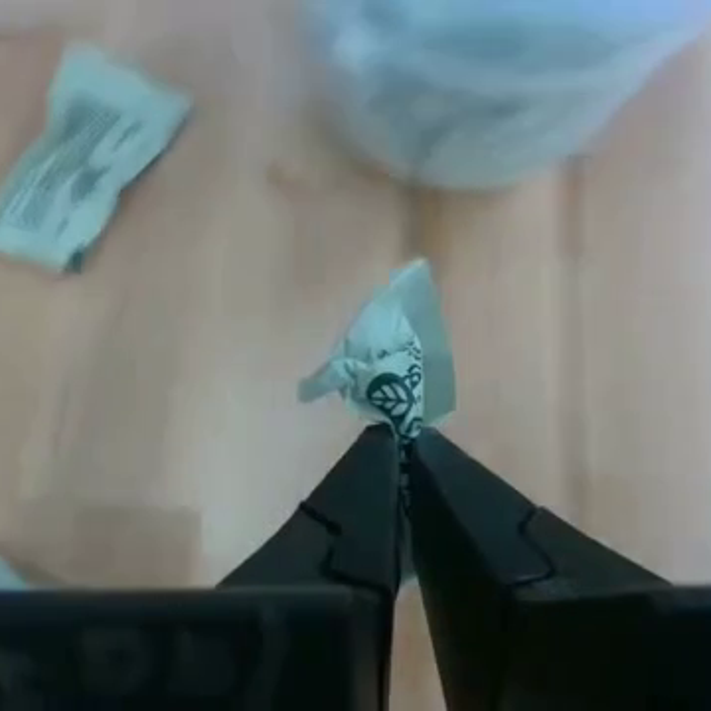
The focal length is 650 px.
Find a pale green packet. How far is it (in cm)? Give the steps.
Position in the image: (117, 115)
Endpoints: (34, 261), (132, 70)
Span in the image = √((132 − 34)² + (261 − 70)²) = 215 px
True span ≈ 5.8 cm
Depth = focal length × true span / span in the image = 650 × 5.8 / 215 = 17.5 cm
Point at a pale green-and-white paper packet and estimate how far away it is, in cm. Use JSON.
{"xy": [390, 366], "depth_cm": 11.4}
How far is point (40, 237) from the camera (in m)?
0.16
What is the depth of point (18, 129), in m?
0.17
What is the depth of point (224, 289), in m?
0.16
